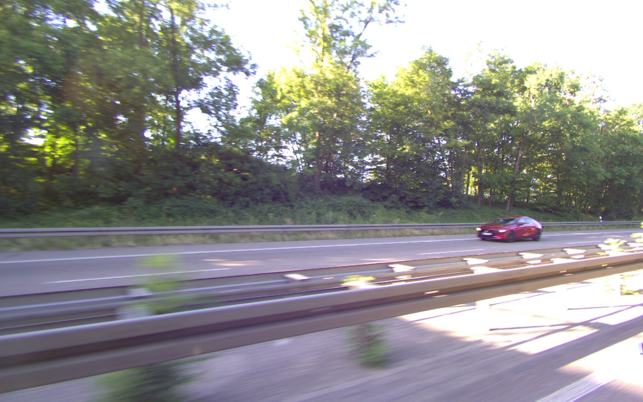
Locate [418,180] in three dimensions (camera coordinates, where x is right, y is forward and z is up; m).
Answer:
(8.28, 29.06, 1.66)

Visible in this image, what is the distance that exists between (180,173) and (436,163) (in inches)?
795

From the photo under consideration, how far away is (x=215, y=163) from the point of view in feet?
66.8

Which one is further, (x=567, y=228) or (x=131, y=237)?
(x=567, y=228)

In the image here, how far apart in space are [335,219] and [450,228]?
8.35 m

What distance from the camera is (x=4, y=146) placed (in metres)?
16.0

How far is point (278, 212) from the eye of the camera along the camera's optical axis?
70.3 ft

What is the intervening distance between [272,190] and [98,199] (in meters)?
9.44

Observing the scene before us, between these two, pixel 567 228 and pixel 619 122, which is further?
pixel 619 122

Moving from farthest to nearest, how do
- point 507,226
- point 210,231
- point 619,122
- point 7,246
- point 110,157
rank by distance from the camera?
point 619,122 > point 507,226 > point 110,157 > point 210,231 > point 7,246

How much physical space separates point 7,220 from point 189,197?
7810mm

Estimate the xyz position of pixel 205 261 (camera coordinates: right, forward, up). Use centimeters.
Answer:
(-350, 1026, -175)

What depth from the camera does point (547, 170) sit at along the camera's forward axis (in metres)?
37.2

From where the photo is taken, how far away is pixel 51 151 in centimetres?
1816

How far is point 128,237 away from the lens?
14438 millimetres

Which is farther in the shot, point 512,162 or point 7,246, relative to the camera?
point 512,162

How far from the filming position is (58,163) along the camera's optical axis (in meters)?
21.1

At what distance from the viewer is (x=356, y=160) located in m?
25.7

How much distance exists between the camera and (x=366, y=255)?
1217 centimetres

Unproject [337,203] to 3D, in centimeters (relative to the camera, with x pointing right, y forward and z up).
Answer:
(109, 2389, -18)

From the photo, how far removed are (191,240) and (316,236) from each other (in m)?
6.30

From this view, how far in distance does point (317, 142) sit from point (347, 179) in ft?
10.6

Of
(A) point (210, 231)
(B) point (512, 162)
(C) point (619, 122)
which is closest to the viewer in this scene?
(A) point (210, 231)
